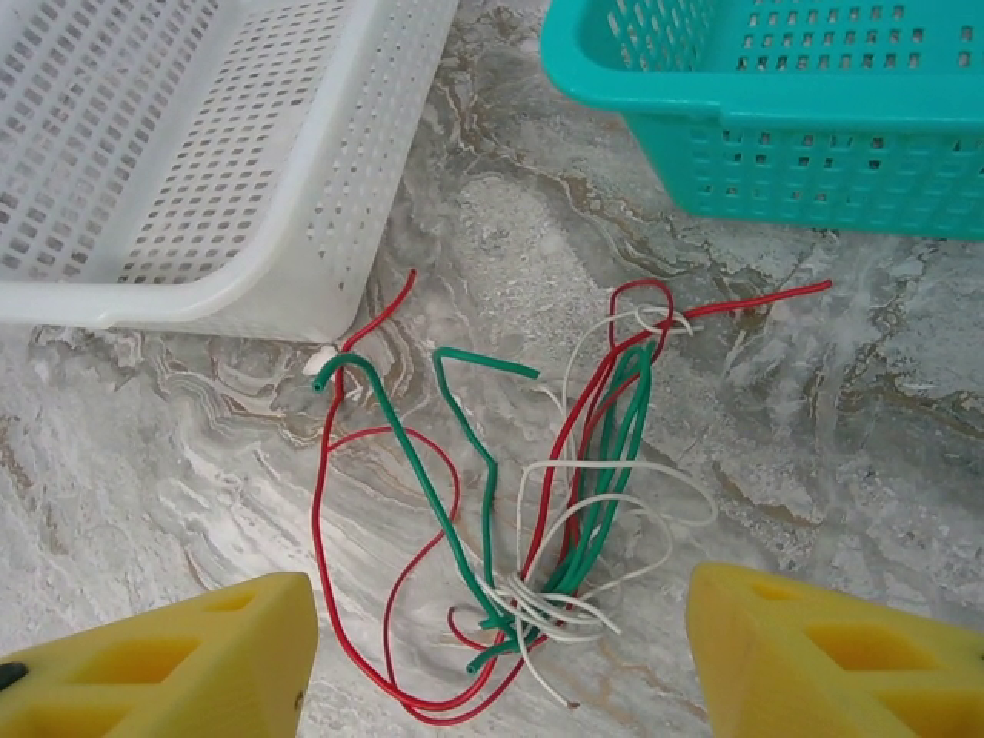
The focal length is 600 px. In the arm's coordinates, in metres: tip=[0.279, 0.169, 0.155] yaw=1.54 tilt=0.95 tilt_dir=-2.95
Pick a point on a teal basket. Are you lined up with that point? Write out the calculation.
Teal basket: at (821, 114)
Going straight down, the gripper lands at: (620, 640)
Error right in the picture ≈ 0.078 m
Error up in the picture ≈ 0.115 m
Picture right, in the arm's axes = (cos(yaw), sin(yaw)) = (cos(1.54), sin(1.54)) = (0.031, 1.000)
Picture up, in the arm's axes = (-sin(yaw), cos(yaw)) = (-1.000, 0.031)
Move = error right · picture right + error up · picture up = 0.078 · (0.031, 1.000) + 0.115 · (-1.000, 0.031) = (-0.113, 0.082) m
New position = tip + move = (0.279, 0.169) + (-0.113, 0.082) = (0.166, 0.251) m
Distance to move = √((-0.113)² + 0.082²) = 0.140 m
Lined up (within 0.02 m)? 0.140 ≥ 0.02, so no
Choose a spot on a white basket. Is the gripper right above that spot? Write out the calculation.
White basket: at (203, 152)
Going straight down, the gripper lands at: (620, 640)
Error right in the picture ≈ -0.234 m
Error up in the picture ≈ 0.297 m
Picture right, in the arm's axes = (cos(yaw), sin(yaw)) = (cos(1.54), sin(1.54)) = (0.031, 1.000)
Picture up, in the arm's axes = (-sin(yaw), cos(yaw)) = (-1.000, 0.031)
Move = error right · picture right + error up · picture up = -0.234 · (0.031, 1.000) + 0.297 · (-1.000, 0.031) = (-0.304, -0.225) m
New position = tip + move = (0.279, 0.169) + (-0.304, -0.225) = (-0.025, -0.056) m
Distance to move = √((-0.304)² + (-0.225)²) = 0.378 m
Lined up (within 0.02 m)? 0.378 ≥ 0.02, so no
